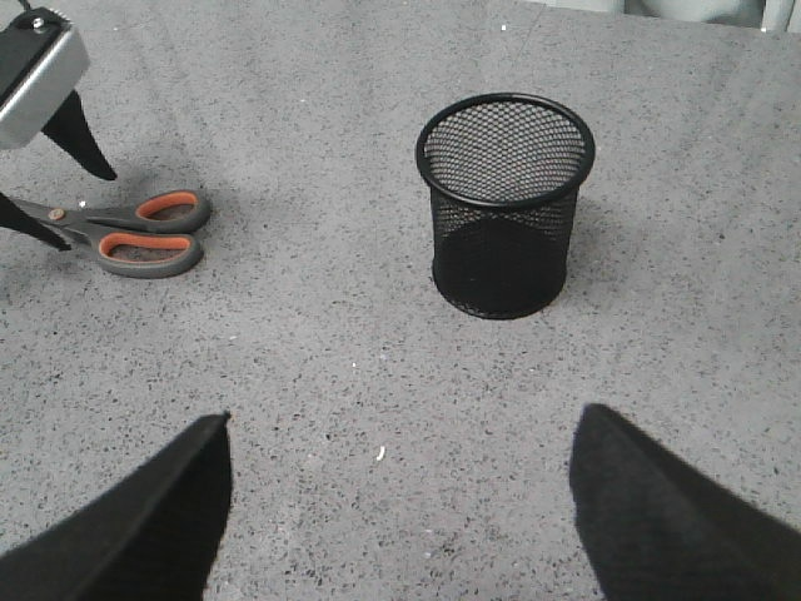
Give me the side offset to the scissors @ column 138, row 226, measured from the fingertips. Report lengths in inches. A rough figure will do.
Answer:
Left by 7 in
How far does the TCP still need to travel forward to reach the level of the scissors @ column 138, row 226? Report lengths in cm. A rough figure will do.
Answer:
32 cm
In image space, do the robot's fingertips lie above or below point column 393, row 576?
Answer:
Above
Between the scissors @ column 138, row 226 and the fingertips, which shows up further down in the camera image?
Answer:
The fingertips
